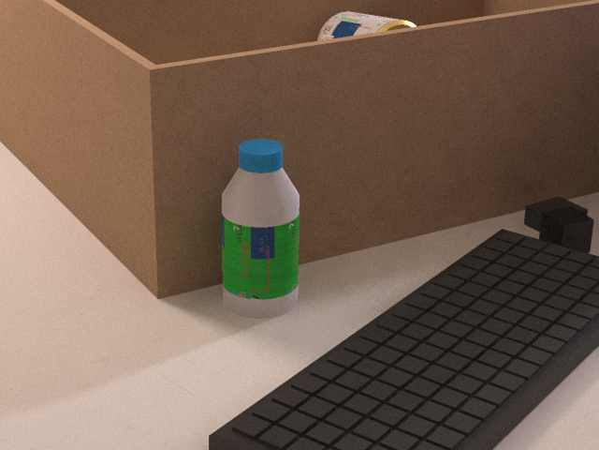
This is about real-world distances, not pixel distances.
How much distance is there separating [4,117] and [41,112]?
117 millimetres

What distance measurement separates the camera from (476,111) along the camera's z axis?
96.8 centimetres

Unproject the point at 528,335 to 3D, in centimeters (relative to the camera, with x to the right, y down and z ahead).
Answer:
(15.0, 7.2, 80.7)

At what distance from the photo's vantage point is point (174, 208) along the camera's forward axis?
33.85 inches

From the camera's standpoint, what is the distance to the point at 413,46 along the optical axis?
913mm

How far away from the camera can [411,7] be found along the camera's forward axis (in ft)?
4.55

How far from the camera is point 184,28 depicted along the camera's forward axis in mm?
1253

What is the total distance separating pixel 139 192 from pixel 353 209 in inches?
6.68

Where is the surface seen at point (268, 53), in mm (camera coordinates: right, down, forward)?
(-22, -118, 852)

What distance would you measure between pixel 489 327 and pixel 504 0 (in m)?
0.68

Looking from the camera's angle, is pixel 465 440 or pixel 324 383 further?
pixel 324 383

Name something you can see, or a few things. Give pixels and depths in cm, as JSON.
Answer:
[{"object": "keyboard", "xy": [441, 359], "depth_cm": 77.7}, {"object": "bottle", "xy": [260, 234], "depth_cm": 83.1}]

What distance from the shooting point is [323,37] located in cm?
130.4

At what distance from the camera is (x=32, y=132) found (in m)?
1.07

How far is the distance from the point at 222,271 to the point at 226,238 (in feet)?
0.20

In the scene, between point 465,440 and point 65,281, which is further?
point 65,281

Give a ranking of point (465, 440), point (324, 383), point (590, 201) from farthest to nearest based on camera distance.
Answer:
point (590, 201)
point (324, 383)
point (465, 440)

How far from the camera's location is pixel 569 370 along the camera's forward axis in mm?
790
